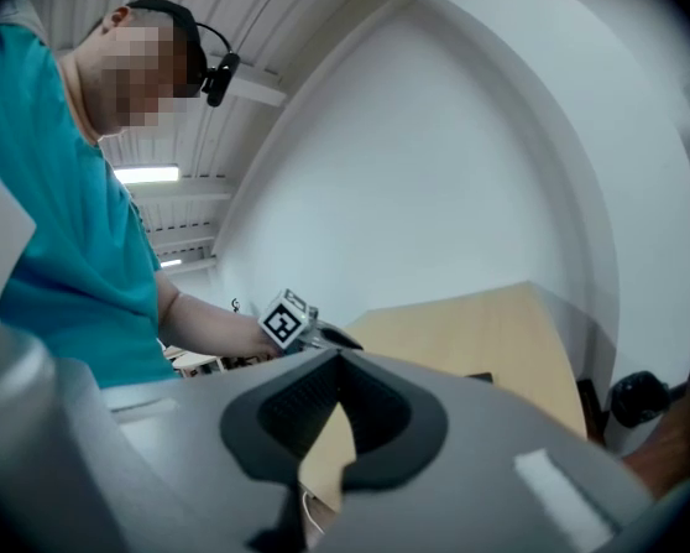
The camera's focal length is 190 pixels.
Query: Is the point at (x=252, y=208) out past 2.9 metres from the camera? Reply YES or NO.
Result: NO.
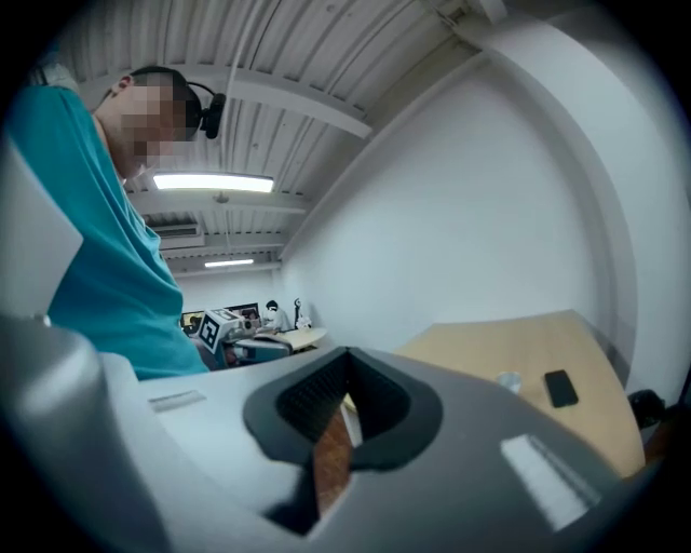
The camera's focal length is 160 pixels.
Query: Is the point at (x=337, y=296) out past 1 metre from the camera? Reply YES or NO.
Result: YES.
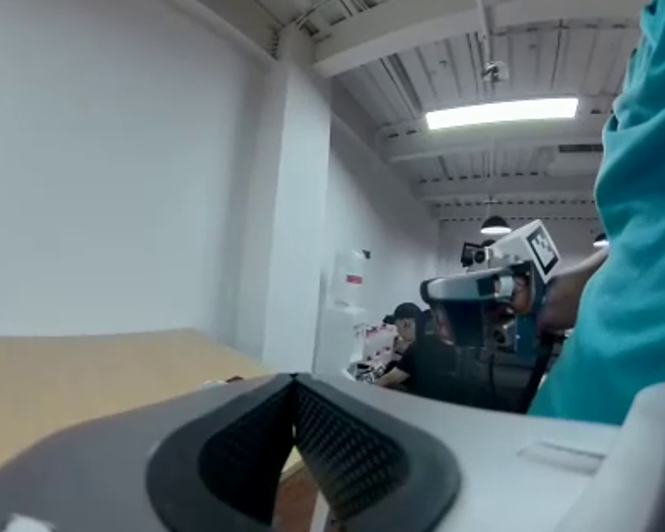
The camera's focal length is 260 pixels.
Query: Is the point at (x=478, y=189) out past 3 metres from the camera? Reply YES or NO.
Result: YES.
